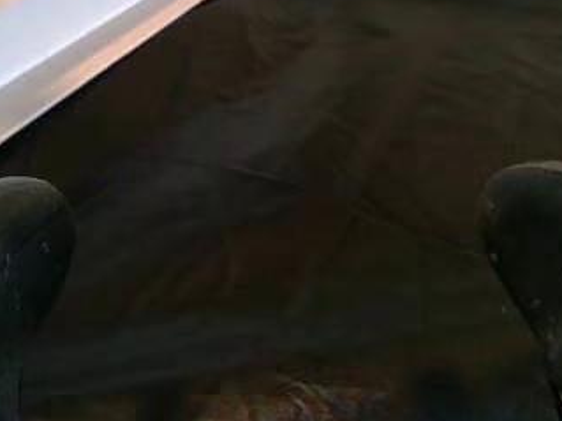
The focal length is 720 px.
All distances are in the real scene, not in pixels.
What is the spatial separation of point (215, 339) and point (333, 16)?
0.364 m

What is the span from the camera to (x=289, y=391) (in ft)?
0.781

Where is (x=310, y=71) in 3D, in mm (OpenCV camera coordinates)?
(20, -94, 471)

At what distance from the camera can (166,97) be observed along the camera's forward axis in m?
0.402

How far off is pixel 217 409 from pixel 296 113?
227 mm

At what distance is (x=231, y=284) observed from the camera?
280 mm

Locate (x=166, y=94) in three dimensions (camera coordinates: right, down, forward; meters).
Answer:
(-0.067, -0.068, 0.406)

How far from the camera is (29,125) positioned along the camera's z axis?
1.123 ft

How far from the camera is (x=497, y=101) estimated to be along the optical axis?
1.459 feet

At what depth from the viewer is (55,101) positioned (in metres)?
0.364

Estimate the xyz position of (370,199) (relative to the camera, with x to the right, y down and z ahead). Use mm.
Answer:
(42, -6, 344)

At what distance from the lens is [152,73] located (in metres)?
0.421

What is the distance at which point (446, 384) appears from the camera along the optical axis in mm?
244

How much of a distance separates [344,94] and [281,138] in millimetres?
75

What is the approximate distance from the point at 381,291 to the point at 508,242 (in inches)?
7.44

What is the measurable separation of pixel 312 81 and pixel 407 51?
8.8cm

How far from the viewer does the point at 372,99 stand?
1.458 feet

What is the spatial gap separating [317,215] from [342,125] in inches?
3.86
